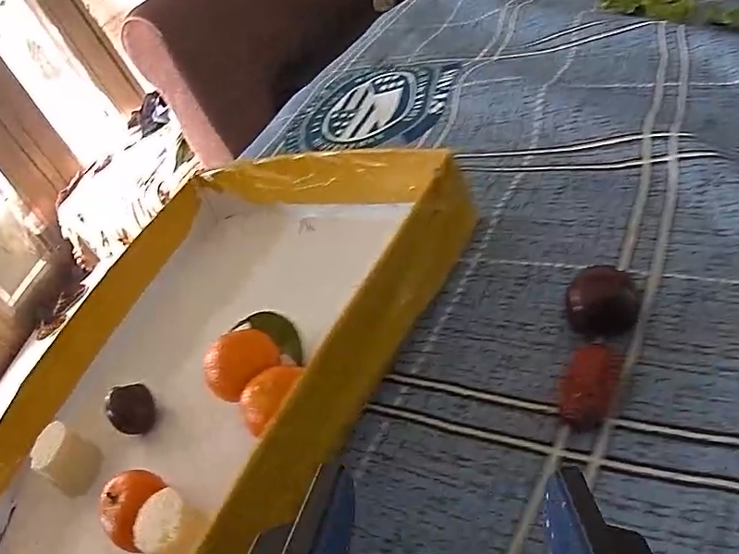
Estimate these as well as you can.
Input: To find the reddish date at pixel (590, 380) in a copy of this photo flipped top-to-bottom, should you look on the right or left?
Output: right
Input: Would taping a card over the right half of the image leave the reddish date mostly uncovered?
Output: no
